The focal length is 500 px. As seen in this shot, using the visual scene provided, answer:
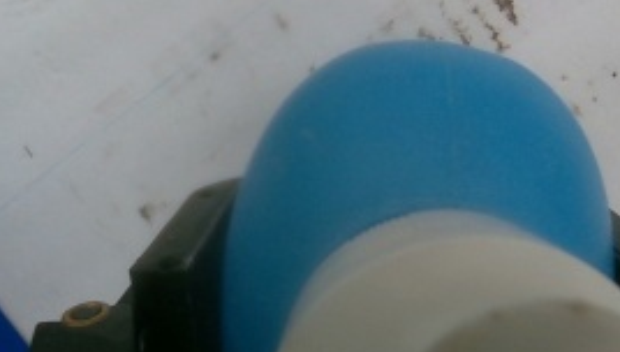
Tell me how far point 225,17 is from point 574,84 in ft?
0.502

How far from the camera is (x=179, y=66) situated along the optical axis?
0.222 metres

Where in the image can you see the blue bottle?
(415,211)

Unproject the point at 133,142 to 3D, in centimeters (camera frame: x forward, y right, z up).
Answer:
(22.6, -7.7, 1.5)

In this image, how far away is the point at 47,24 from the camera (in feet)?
0.733

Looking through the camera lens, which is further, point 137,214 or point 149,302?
point 137,214

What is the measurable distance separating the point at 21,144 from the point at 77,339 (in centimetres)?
19.1

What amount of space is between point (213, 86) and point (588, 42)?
0.532 feet

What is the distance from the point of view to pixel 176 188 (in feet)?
0.744

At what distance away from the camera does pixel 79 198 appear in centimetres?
23.1

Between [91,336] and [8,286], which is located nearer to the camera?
[91,336]

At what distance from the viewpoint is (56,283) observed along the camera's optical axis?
23.5 centimetres

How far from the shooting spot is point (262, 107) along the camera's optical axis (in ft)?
0.727

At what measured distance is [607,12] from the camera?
209mm

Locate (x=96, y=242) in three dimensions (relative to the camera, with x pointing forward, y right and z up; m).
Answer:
(0.232, -0.097, -0.030)

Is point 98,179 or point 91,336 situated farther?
point 98,179

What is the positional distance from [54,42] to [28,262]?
9.9cm

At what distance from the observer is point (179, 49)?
22.1 cm
